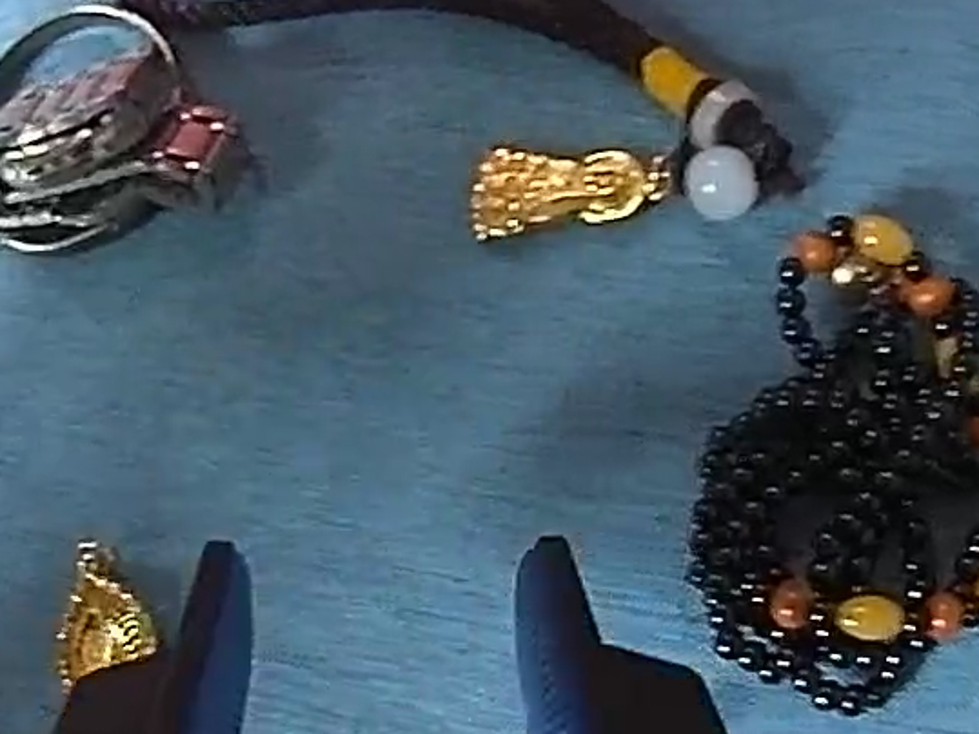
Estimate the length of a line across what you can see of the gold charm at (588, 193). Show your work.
Real size ~ 2.9 cm
Edges: (467, 193), (667, 193)
Size in the image = 667 - 467 = 200 px
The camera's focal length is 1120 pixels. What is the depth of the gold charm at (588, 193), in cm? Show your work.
Distance from the camera = focal length * real size / size in the image = 1120 * 2.9 / 200 = 16.2 cm
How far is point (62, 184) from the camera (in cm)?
17.8
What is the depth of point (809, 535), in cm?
13.2
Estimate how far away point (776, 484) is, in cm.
13.3
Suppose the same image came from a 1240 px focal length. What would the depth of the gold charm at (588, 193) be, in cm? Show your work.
Distance from the camera = focal length * real size / size in the image = 1240 * 2.9 / 200 = 18.0 cm
